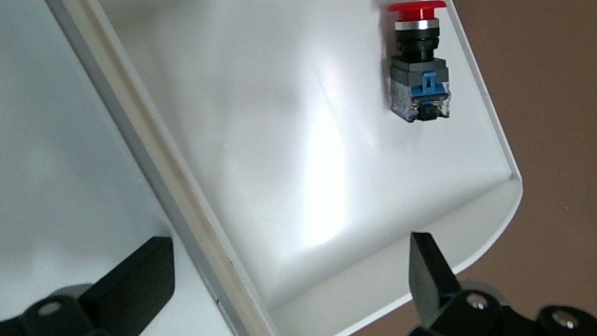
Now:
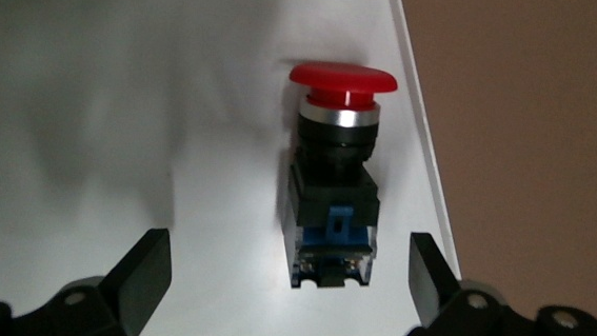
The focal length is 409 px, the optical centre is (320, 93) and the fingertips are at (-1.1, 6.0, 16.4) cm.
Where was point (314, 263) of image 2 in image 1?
[418, 108]
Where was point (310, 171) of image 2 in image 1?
[408, 57]
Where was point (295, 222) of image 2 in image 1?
[405, 86]
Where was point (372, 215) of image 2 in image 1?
[445, 76]
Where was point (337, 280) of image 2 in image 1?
[432, 115]
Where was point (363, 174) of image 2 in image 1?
[435, 57]
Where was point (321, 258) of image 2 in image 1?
[422, 104]
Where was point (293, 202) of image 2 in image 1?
[399, 79]
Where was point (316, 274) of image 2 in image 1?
[420, 114]
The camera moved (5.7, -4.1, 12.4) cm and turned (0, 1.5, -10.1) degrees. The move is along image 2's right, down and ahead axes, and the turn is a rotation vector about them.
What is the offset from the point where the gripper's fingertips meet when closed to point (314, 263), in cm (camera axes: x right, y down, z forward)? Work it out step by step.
Same point in image 1: (418, 108)
Lens distortion: small
Corrected for the turn = (418, 108) rotated by (0, -1.5, 10.1) degrees = (403, 124)
Shift in y = 124 − 263 = -139 px
Pixels from centre = 124 − 93 = 31 px
Depth = (focal length × move down − pixels from centre × move ahead) ÷ shift = (409 × (-4.1) − 31 × 12.4) ÷ (-139) = (-1676.9 − 384.4) ÷ (-139) = -2061.3 ÷ (-139) = 14.8 cm
Right of the camera = (x − centre x) × depth ÷ focal length = (314 − 320) × 14.8 ÷ 409 = -0.2 cm
Down from the camera = (y − centre y) × depth ÷ focal length = (263 − 93) × 14.8 ÷ 409 = 6.2 cm
Offset = (right, down, depth) − fingertips = (-0.2, 6.2, 14.8) − (-1.1, 6.0, 16.4) = (0.9, 0.2, -1.6) cm
Between the fingers? yes
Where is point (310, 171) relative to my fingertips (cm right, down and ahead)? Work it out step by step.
Same point in image 1: (408, 57)
Lens distortion: small
Corrected for the turn = (408, 57) rotated by (0, -1.5, 10.1) degrees = (402, 72)
Shift in y = 72 − 171 = -99 px
Pixels from centre = 72 − 93 = -21 px
Depth = (focal length × move down − pixels from centre × move ahead) ÷ shift = (409 × (-4.1) − (-21) × 12.4) ÷ (-99) = (-1676.9 − (-260.4)) ÷ (-99) = -1416.5 ÷ (-99) = 14.3 cm
Right of the camera = (x − centre x) × depth ÷ focal length = (310 − 320) × 14.3 ÷ 409 = -0.3 cm
Down from the camera = (y − centre y) × depth ÷ focal length = (171 − 93) × 14.3 ÷ 409 = 2.7 cm
Offset = (right, down, depth) − fingertips = (-0.3, 2.7, 14.3) − (-1.1, 6.0, 16.4) = (0.8, -3.3, -2.1) cm
Between the fingers? no
